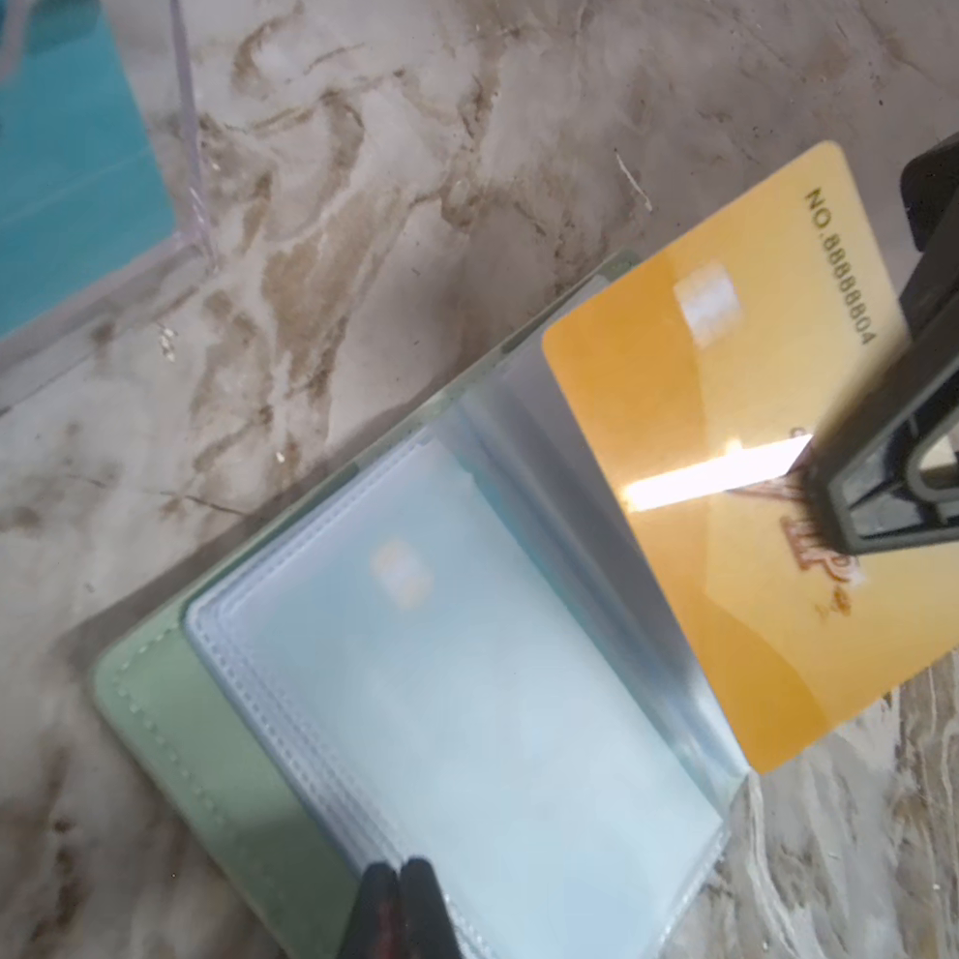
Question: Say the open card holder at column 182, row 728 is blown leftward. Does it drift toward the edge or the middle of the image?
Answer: the edge

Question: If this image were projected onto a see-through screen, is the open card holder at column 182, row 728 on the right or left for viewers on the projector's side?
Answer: left

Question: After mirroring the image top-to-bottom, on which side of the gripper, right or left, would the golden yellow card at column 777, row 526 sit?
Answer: right

